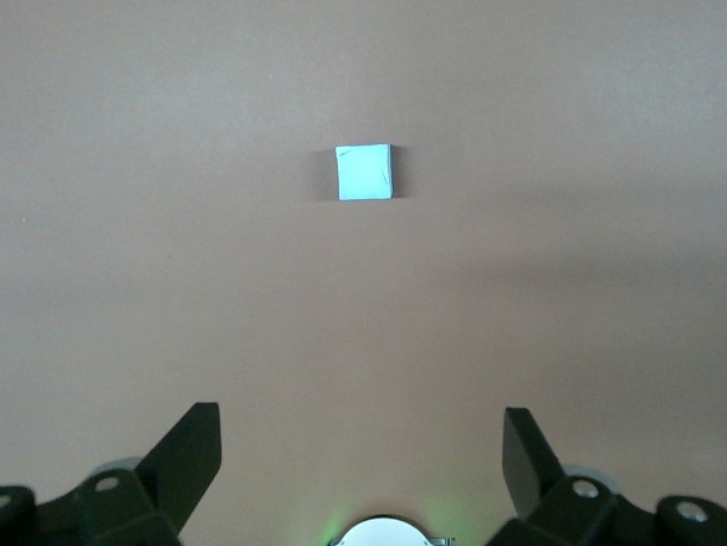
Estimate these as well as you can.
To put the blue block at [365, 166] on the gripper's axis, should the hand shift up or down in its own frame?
Up

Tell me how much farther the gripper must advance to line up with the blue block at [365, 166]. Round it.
Roughly 0.40 m

